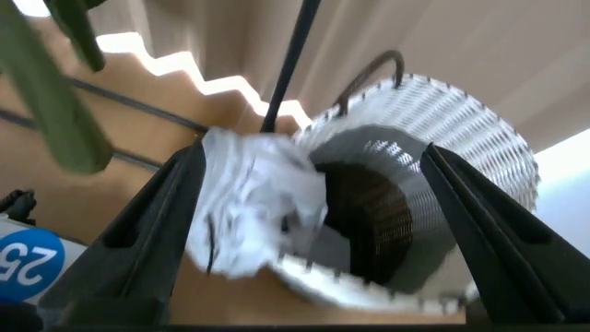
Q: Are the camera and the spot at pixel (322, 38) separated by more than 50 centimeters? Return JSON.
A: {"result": true}
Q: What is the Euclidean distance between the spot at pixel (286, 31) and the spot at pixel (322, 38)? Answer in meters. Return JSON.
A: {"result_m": 0.088}
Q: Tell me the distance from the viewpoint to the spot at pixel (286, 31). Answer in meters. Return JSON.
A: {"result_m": 0.722}
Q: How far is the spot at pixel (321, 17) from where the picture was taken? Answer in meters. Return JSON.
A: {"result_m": 0.672}
